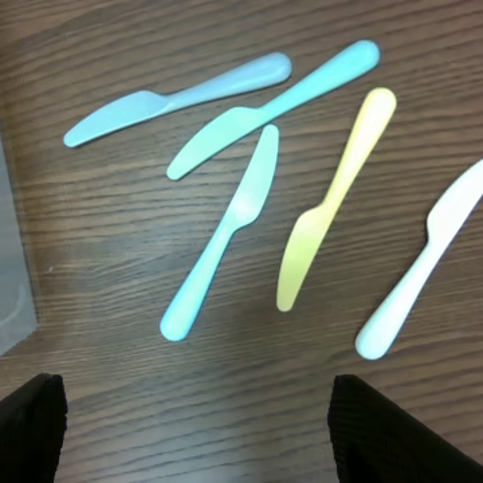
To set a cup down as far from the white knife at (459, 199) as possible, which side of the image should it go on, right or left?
left
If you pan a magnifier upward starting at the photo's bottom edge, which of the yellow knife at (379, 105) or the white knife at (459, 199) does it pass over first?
the white knife
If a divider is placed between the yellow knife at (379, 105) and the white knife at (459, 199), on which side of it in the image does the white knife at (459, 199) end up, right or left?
right
